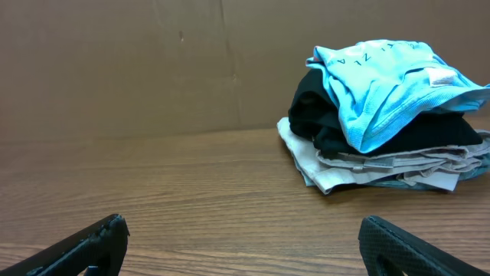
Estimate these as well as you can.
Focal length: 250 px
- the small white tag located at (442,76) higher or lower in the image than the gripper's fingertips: higher
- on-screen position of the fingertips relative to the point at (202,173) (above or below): below
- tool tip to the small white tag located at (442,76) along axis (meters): 0.221
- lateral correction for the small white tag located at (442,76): right
